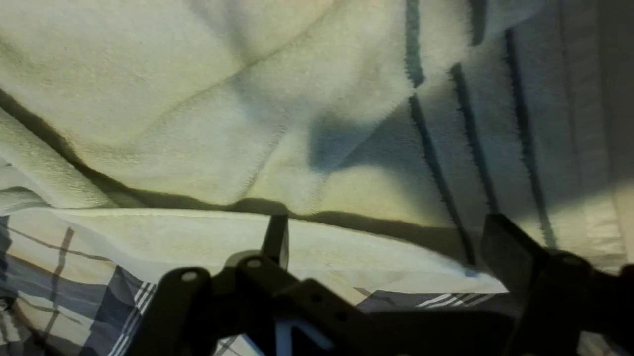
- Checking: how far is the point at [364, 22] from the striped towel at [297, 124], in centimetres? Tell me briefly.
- Just about 7.1cm.
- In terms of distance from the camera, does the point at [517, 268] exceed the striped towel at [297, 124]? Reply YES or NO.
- NO
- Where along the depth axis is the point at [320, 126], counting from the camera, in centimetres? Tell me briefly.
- About 22.2cm.
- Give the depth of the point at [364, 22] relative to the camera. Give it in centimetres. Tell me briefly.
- Roughly 18.7cm.
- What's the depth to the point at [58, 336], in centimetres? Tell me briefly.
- Roughly 75.9cm.
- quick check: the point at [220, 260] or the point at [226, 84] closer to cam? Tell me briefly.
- the point at [226, 84]
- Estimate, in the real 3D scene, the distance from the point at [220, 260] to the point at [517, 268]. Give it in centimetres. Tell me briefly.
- Just about 26.2cm.
